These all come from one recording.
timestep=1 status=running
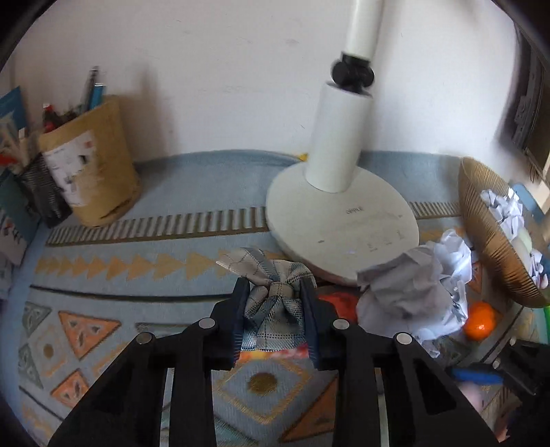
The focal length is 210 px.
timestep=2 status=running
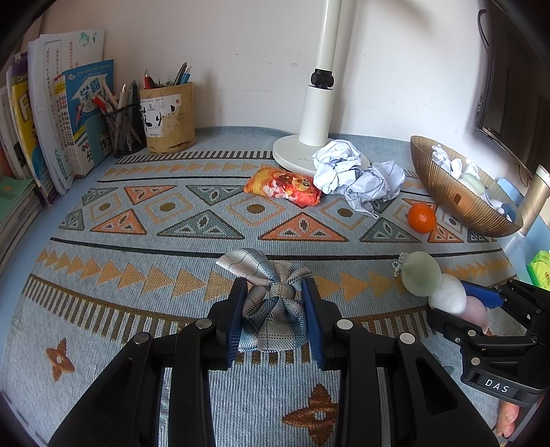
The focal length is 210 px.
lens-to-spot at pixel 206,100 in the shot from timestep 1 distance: 19.0 centimetres
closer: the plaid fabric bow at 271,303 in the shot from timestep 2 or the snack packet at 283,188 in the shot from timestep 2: The plaid fabric bow
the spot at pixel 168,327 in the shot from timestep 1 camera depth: 12.5 centimetres
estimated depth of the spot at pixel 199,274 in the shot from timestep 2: 16.0 centimetres
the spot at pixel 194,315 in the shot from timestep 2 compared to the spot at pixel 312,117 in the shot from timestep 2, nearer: The spot at pixel 194,315 in the shot from timestep 2
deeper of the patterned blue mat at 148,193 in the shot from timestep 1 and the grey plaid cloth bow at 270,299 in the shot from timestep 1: The patterned blue mat
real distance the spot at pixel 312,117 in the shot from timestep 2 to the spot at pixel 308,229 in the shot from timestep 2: 20.0 centimetres
